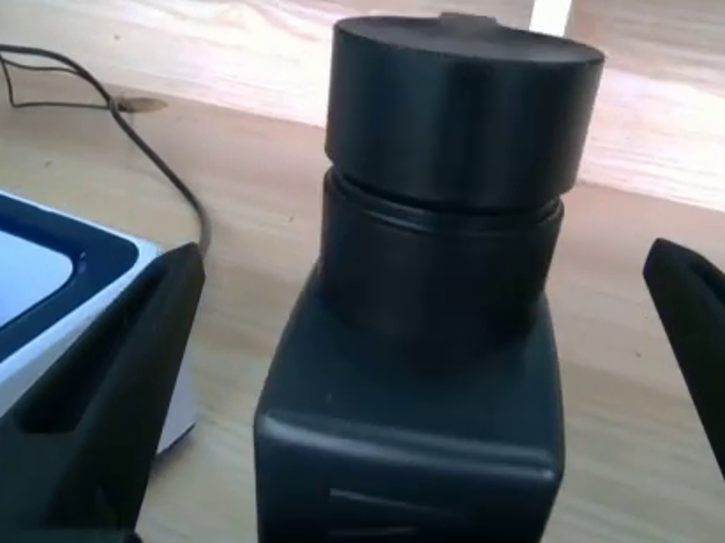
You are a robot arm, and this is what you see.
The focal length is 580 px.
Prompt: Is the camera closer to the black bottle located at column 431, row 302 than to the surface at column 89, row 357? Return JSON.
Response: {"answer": true}

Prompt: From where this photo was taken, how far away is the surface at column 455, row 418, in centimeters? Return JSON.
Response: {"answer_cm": 6.1}

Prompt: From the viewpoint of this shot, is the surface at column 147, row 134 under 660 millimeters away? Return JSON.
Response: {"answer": true}

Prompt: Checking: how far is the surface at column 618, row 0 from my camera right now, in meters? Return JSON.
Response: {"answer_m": 0.334}

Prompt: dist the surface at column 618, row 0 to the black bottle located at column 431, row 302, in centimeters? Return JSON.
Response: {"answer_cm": 34.3}

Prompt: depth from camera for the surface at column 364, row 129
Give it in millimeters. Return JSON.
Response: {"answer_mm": 62}

